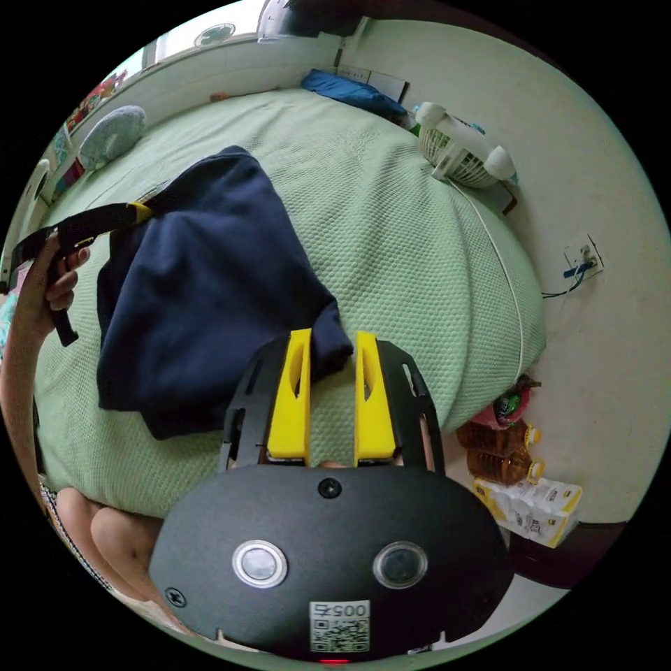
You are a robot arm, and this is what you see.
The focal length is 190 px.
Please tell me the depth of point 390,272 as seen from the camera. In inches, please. Looks like 10.4 inches.
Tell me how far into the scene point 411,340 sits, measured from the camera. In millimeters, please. Point 411,340 sits about 248 millimeters away.
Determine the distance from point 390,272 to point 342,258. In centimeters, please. It comes to 7.1 centimeters.
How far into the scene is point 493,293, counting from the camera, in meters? About 0.297 meters from the camera.
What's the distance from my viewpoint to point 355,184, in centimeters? Its depth is about 28.8 centimeters.
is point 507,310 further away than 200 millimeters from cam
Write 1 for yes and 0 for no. 1
